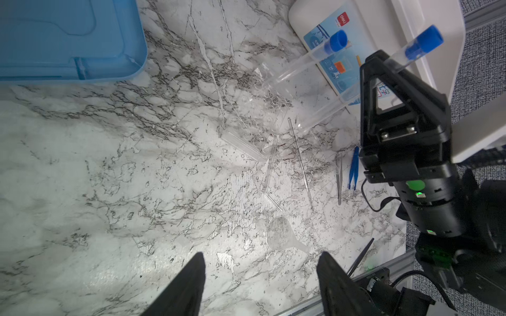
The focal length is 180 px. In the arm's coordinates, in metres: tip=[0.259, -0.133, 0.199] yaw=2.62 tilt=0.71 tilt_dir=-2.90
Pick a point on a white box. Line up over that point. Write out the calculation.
White box: at (306, 16)
Where the gripper would land: (189, 200)
Gap right in the picture: about 0.187 m
Gap up in the picture: about 0.292 m
Picture right, in the arm's axes = (cos(yaw), sin(yaw)) = (cos(2.62), sin(2.62)) = (-0.867, 0.498)
Picture up, in the arm's axes = (-sin(yaw), cos(yaw)) = (-0.498, -0.867)
Move = gap right * picture right + gap up * picture up = 0.187 * (-0.867, 0.498) + 0.292 * (-0.498, -0.867) = (-0.308, -0.160) m
New position = tip + move = (0.259, -0.133) + (-0.308, -0.160) = (-0.049, -0.293) m
Length of the move = sqrt((-0.308)^2 + (-0.160)^2) = 0.347 m
Already lined up (within 0.02 m)? 0.347 >= 0.02, so no
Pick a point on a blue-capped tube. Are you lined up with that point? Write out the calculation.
Blue-capped tube: at (424, 41)
Where the gripper would land: (189, 200)
Gap right in the picture: about 0.130 m
Gap up in the picture: about 0.138 m
Picture right, in the arm's axes = (cos(yaw), sin(yaw)) = (cos(2.62), sin(2.62)) = (-0.867, 0.498)
Picture up, in the arm's axes = (-sin(yaw), cos(yaw)) = (-0.498, -0.867)
Move = gap right * picture right + gap up * picture up = 0.130 * (-0.867, 0.498) + 0.138 * (-0.498, -0.867) = (-0.181, -0.055) m
New position = tip + move = (0.259, -0.133) + (-0.181, -0.055) = (0.078, -0.188) m
Length of the move = sqrt((-0.181)^2 + (-0.055)^2) = 0.189 m
Lined up (within 0.02 m)? 0.189 >= 0.02, so no
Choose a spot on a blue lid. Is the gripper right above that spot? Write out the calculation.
Blue lid: at (68, 41)
Where the gripper would land: (189, 200)
Gap right in the picture: about -0.122 m
Gap up in the picture: about 0.173 m
Picture right, in the arm's axes = (cos(yaw), sin(yaw)) = (cos(2.62), sin(2.62)) = (-0.867, 0.498)
Picture up, in the arm's axes = (-sin(yaw), cos(yaw)) = (-0.498, -0.867)
Move = gap right * picture right + gap up * picture up = -0.122 * (-0.867, 0.498) + 0.173 * (-0.498, -0.867) = (0.020, -0.211) m
New position = tip + move = (0.259, -0.133) + (0.020, -0.211) = (0.279, -0.344) m
Length of the move = sqrt(0.020^2 + (-0.211)^2) = 0.212 m
Lined up (within 0.02 m)? 0.212 >= 0.02, so no
